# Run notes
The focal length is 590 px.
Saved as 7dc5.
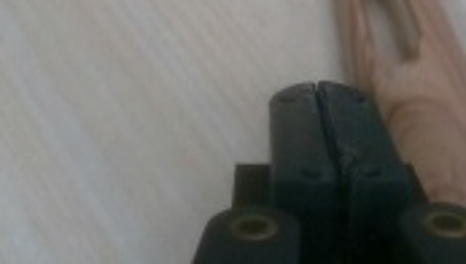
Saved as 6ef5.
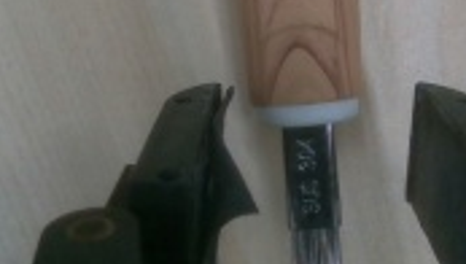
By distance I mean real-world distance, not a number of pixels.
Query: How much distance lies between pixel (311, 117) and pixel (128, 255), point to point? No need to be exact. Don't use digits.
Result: five centimetres
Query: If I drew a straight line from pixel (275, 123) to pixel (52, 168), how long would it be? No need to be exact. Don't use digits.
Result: six centimetres
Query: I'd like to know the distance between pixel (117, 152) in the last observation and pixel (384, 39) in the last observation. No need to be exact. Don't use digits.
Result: six centimetres
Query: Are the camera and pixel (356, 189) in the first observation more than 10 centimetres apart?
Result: nope
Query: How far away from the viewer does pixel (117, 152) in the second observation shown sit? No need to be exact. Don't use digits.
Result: thirteen centimetres
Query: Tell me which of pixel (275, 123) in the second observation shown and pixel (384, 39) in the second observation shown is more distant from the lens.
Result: pixel (384, 39) in the second observation shown
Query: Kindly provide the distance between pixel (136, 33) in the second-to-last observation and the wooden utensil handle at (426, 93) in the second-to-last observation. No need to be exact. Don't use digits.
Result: seven centimetres
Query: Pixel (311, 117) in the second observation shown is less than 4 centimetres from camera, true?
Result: nope
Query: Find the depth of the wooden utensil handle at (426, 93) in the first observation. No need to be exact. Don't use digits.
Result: nine centimetres
